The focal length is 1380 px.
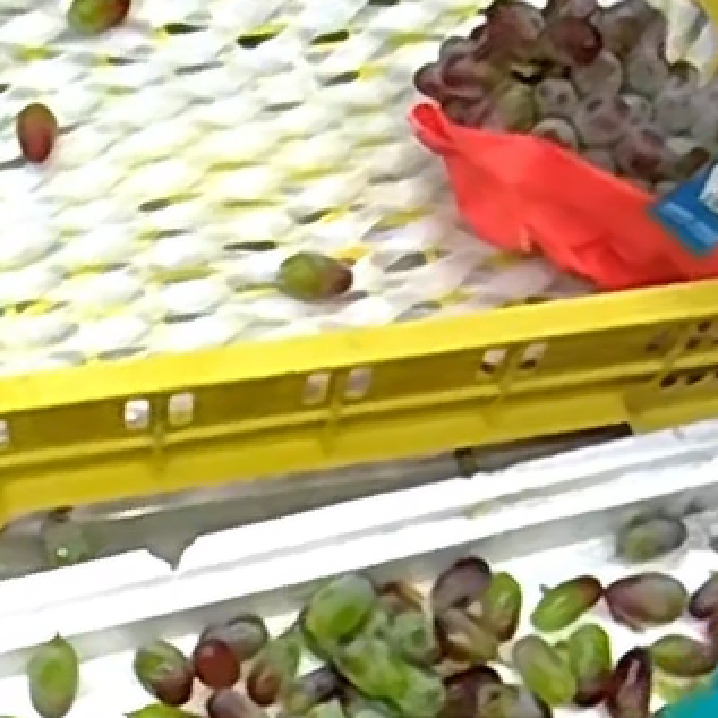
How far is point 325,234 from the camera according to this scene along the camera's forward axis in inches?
24.17

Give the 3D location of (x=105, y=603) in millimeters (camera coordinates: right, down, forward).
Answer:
(-95, 91, 504)

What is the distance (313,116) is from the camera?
0.657 m

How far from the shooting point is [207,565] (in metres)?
0.514

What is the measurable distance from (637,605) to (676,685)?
33 mm

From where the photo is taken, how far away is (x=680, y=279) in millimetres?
574

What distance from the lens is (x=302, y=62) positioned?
0.680 meters

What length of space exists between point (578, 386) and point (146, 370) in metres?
0.202

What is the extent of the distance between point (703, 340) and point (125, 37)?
306 mm

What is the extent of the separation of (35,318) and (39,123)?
4.23 inches

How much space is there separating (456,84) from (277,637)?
9.40 inches

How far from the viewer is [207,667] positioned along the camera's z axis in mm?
506

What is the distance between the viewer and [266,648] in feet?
1.697

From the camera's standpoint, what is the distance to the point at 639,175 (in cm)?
56.7

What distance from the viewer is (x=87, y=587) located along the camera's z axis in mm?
505

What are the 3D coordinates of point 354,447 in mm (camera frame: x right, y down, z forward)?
(-3, 38, 595)

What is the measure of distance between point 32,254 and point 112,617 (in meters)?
0.170

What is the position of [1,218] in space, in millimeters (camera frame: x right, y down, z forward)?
(-157, -62, 592)
